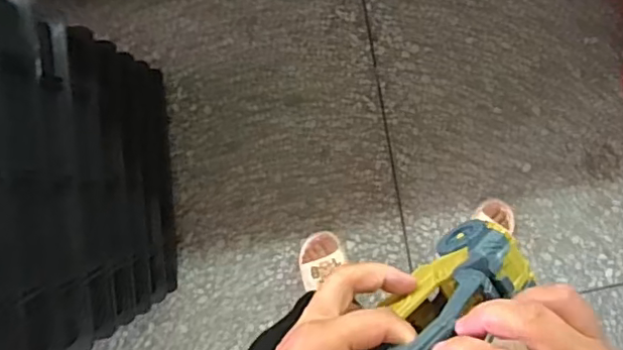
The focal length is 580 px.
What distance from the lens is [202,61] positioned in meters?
1.255

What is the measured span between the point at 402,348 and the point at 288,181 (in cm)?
94.0

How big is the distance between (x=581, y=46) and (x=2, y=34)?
108.8 cm

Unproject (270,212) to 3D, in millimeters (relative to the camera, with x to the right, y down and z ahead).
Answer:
(-76, 75, 1254)

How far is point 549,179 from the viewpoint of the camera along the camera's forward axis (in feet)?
4.035

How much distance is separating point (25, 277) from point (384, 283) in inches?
17.67

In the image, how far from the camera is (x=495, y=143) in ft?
4.081

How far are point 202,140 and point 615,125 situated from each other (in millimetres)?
910

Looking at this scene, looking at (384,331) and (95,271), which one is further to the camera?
(95,271)

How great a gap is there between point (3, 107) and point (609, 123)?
1133 mm

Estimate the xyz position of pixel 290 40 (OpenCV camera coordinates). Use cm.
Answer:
(-3.6, -28.8, 123.8)

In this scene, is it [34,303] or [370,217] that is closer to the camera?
[34,303]

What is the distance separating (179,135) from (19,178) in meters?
0.602

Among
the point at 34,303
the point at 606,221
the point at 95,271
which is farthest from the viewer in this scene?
the point at 606,221

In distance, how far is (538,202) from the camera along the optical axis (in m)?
1.233

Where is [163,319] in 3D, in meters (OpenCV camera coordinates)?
(-0.286, 0.289, 1.265)

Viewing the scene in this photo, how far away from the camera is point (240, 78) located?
1.259 metres

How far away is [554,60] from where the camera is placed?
4.005 feet

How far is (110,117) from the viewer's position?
91.2cm

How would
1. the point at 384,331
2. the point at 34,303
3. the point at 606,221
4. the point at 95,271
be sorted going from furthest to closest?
the point at 606,221
the point at 95,271
the point at 34,303
the point at 384,331

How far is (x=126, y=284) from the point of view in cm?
93.9

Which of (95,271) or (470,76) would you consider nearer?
(95,271)

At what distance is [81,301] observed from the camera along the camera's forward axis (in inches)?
31.32
